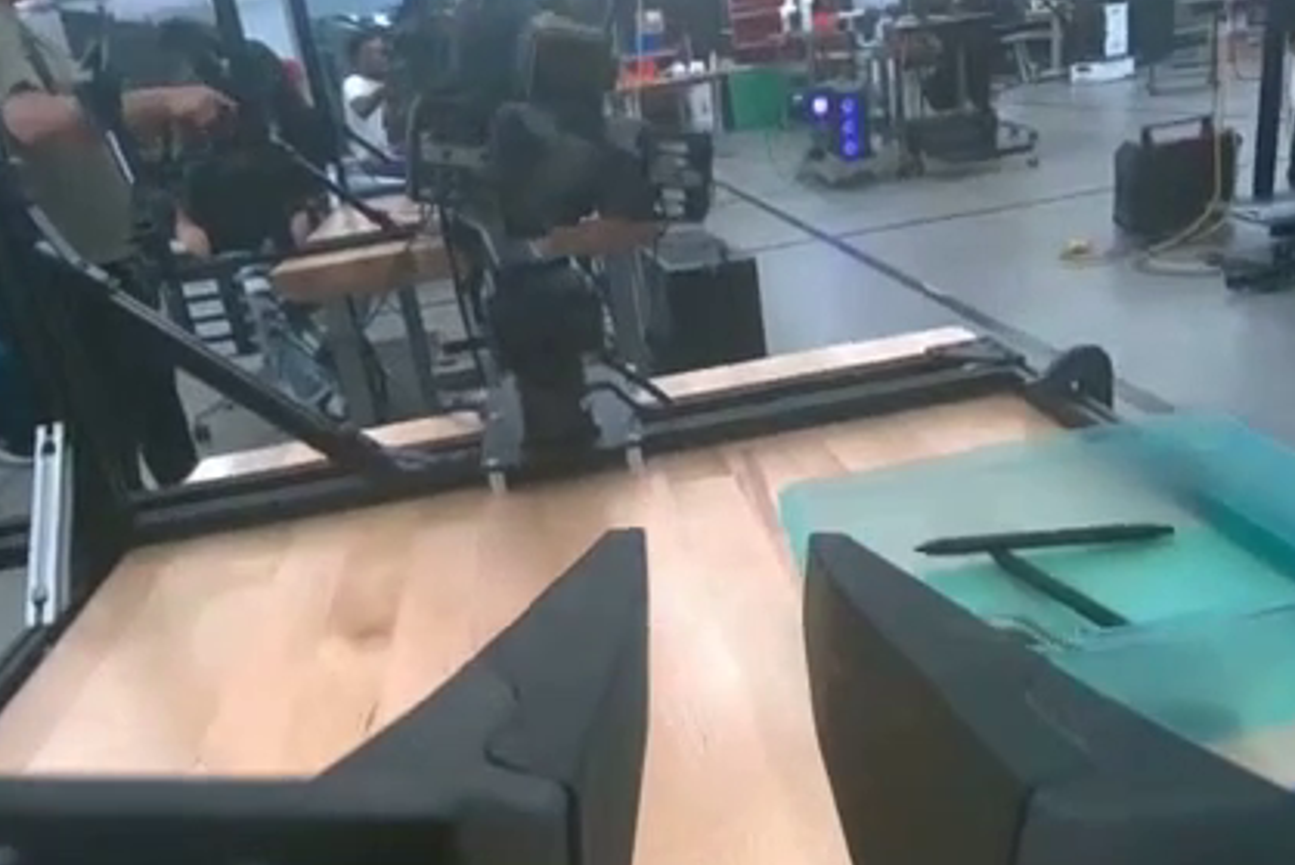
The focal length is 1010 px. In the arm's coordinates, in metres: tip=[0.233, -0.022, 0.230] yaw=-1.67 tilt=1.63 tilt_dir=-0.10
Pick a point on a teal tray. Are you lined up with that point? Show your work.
Teal tray: pixel (1293, 606)
Where the gripper would land if lowered straight down: below the picture
Offset right in the picture ≈ 0.226 m
Offset up in the picture ≈ 0.253 m
Picture right, in the arm's axes = (cos(yaw), sin(yaw)) = (cos(-1.67), sin(-1.67)) = (-0.099, -0.995)
Picture up, in the arm's axes = (-sin(yaw), cos(yaw)) = (0.995, -0.099)
Move = offset right · picture right + offset up · picture up = 0.226 · (-0.099, -0.995) + 0.253 · (0.995, -0.099) = (0.229, -0.250) m
New position = tip + move = (0.233, -0.022) + (0.229, -0.250) = (0.462, -0.272) m
Length of the move = √(0.229² + (-0.250)²) = 0.339 m
Lined up (within 0.02 m)? 0.339 ≥ 0.02, so no
